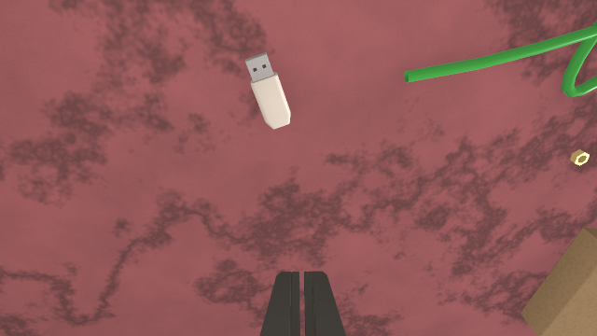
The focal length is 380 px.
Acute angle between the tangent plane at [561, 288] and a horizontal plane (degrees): 90
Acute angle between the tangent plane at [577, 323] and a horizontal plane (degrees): 0
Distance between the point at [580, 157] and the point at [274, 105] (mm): 228
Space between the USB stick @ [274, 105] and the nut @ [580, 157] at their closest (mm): 209
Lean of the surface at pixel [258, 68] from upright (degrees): 90
